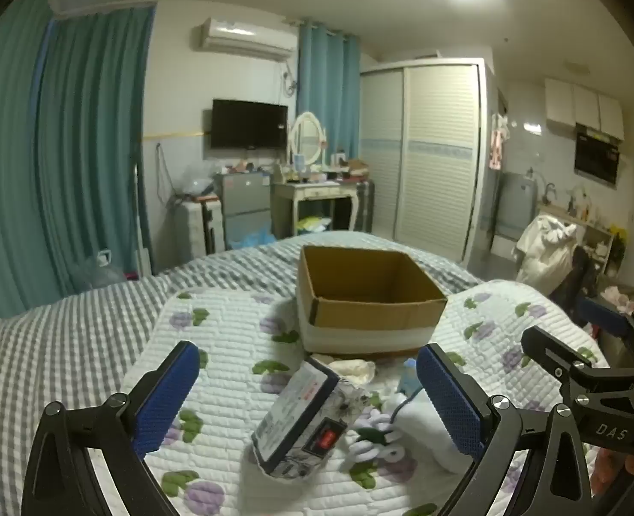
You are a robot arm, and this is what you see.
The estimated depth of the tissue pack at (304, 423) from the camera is 0.6 ft.
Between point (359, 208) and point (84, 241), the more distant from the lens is point (359, 208).
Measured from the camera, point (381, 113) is 8.2 ft away.
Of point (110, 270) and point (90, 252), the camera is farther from point (90, 252).
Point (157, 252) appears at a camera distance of 6.1 ft.
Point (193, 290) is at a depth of 1.6 ft.
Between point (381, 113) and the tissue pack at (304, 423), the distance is 9.8 ft.
